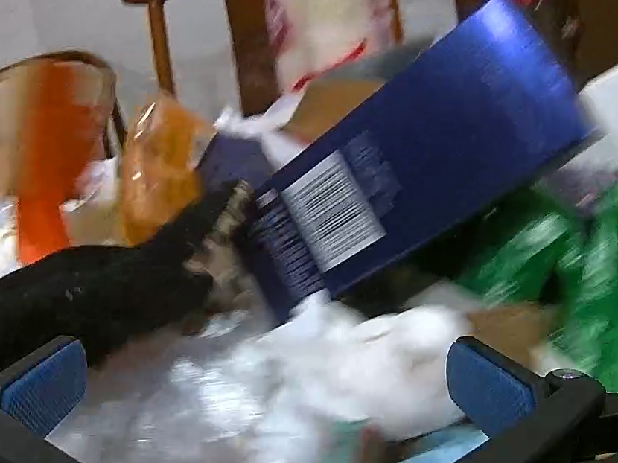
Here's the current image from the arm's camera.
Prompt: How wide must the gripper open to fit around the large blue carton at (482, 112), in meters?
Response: 0.059 meters.

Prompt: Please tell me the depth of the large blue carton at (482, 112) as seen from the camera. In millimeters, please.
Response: 183 millimeters.

